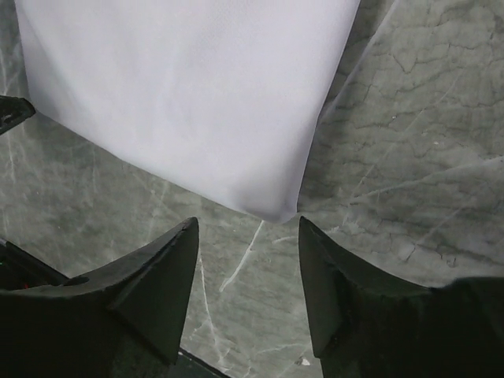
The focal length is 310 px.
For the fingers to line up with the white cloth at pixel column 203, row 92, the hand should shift two centimetres to the left.
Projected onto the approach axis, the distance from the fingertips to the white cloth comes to six centimetres.
